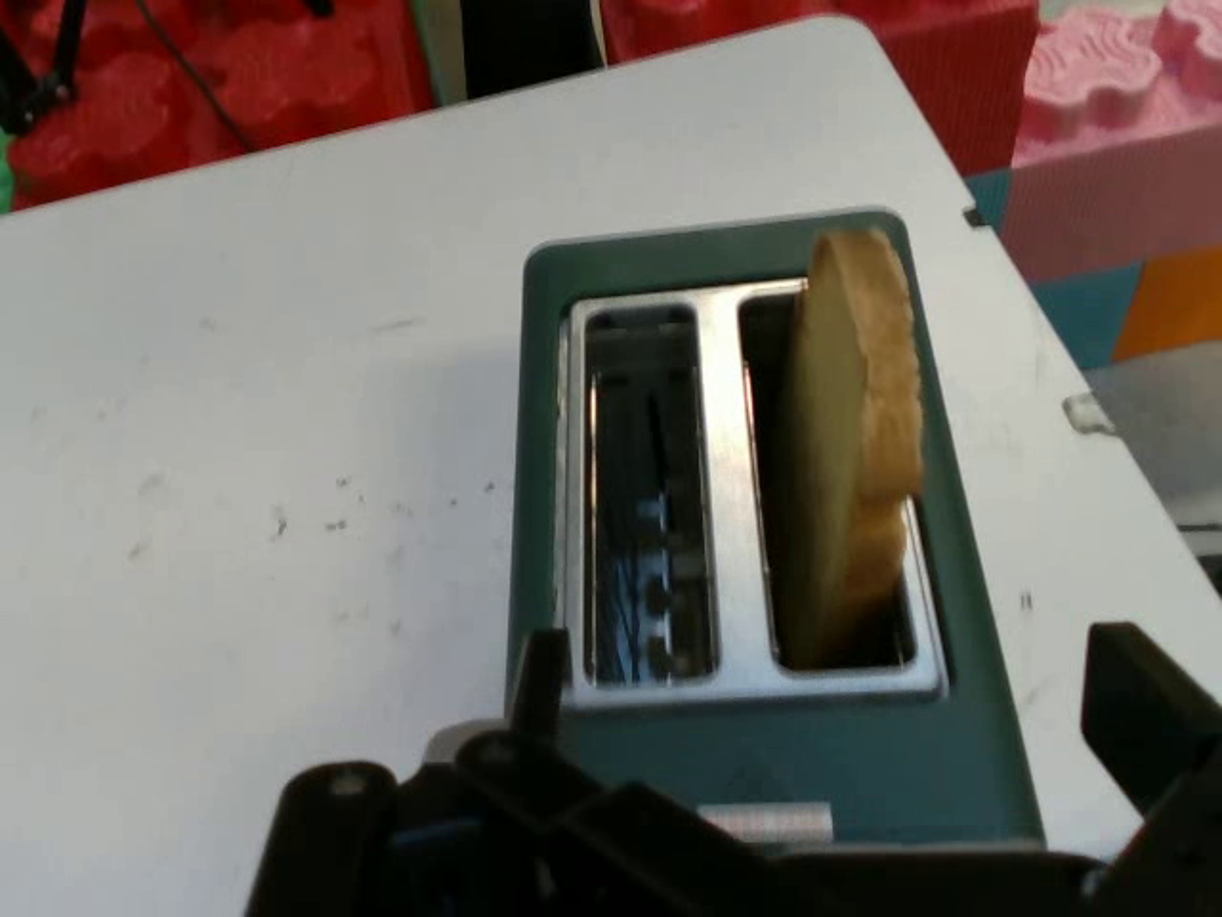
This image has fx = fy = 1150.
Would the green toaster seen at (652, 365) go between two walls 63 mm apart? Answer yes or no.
no

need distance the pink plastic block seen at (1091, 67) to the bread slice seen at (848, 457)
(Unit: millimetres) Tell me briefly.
It's about 827 mm.

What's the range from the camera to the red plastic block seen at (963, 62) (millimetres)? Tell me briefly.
Roughly 871 mm from the viewpoint.

